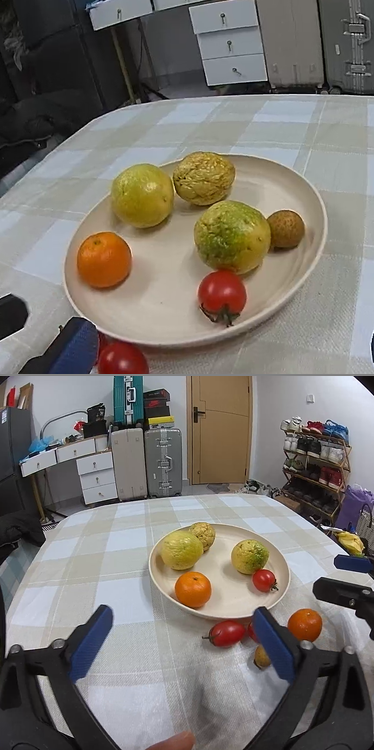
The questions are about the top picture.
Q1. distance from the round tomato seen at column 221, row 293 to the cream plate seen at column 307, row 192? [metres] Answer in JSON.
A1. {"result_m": 0.122}

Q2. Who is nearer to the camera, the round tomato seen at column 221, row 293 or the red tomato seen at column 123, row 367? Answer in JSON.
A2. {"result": "red tomato"}

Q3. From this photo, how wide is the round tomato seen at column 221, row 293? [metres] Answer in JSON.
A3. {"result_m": 0.031}

